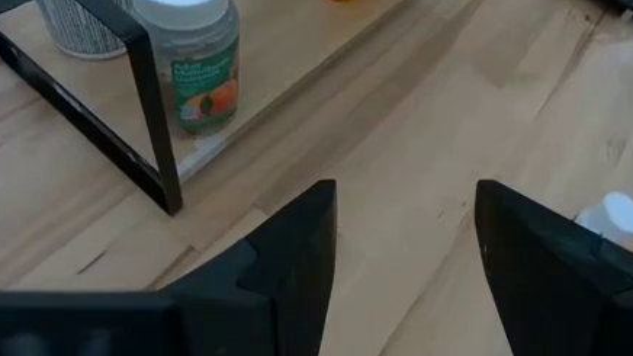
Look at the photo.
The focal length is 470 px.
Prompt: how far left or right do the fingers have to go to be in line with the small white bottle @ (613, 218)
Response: right 6.7 in

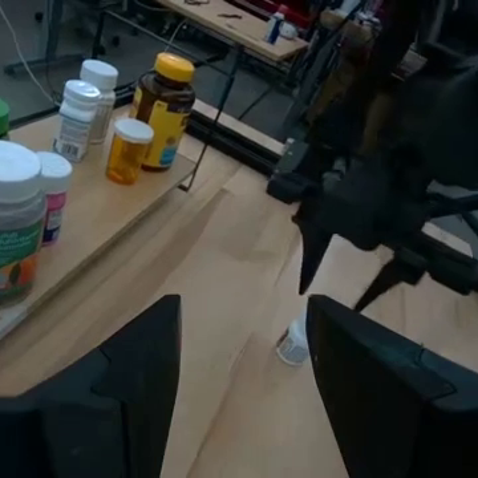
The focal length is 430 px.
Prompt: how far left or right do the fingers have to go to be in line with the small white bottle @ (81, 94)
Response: left 6.1 in

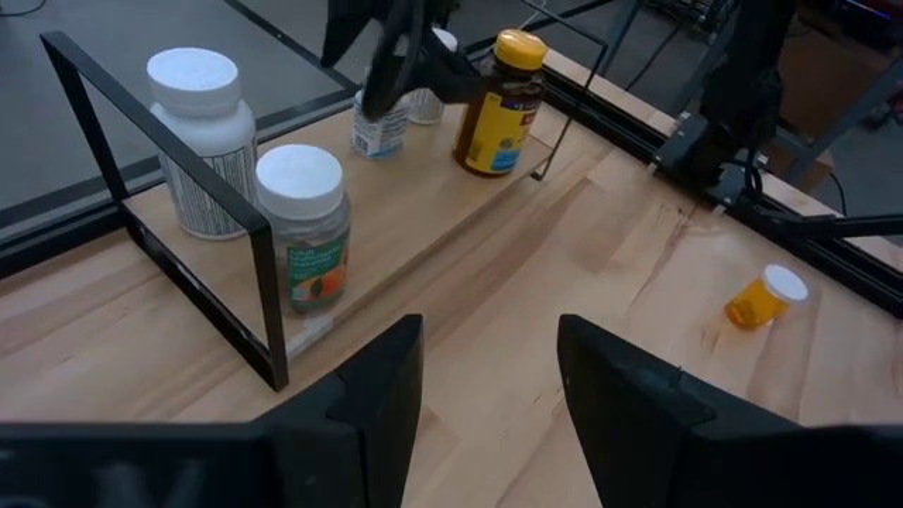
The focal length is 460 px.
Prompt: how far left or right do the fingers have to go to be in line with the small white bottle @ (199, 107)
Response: left 6.7 in

